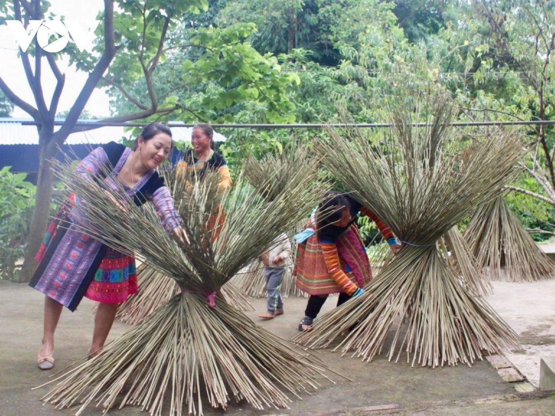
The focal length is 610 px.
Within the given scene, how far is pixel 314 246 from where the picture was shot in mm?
3787

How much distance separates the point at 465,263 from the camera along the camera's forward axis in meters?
4.51

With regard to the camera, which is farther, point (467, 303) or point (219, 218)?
point (467, 303)

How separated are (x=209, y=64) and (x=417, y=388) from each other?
14.2 ft

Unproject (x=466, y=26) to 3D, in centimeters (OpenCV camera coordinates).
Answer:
(267, -256, 865)

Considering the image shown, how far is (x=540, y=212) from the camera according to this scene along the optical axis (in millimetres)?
6605

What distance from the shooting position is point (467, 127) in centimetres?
415

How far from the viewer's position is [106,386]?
8.35ft

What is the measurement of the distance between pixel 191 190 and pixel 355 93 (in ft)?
24.0

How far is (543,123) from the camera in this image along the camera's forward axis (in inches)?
176

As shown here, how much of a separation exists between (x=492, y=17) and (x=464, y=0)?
113cm

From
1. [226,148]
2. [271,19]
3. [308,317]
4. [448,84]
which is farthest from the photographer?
[271,19]

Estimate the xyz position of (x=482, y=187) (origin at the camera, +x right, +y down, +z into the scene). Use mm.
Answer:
(1085, -108, 3242)

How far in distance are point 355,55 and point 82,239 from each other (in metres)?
8.91

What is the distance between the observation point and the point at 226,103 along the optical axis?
6.28m

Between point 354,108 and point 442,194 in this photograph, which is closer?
point 442,194

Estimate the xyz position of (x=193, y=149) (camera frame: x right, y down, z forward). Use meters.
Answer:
(-0.51, -0.36, 3.72)

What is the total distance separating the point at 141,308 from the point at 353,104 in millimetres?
7610

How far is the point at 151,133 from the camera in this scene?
2.83m

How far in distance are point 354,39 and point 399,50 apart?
337cm

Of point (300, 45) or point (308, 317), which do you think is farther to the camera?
point (300, 45)

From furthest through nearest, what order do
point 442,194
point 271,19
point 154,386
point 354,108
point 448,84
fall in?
point 271,19 > point 354,108 > point 448,84 > point 442,194 > point 154,386

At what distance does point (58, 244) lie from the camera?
2.88 meters
